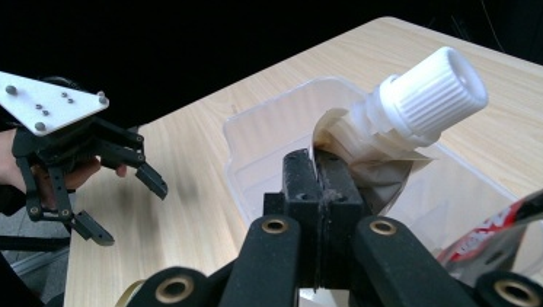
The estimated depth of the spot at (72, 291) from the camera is 32.2 cm.
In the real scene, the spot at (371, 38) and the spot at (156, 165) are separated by 41.5 cm, point to point.
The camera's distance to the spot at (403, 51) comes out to 49.1 cm.
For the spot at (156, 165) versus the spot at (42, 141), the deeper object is the spot at (156, 165).
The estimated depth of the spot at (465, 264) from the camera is 13.2 cm.
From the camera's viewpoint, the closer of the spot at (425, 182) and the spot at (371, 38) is the spot at (425, 182).
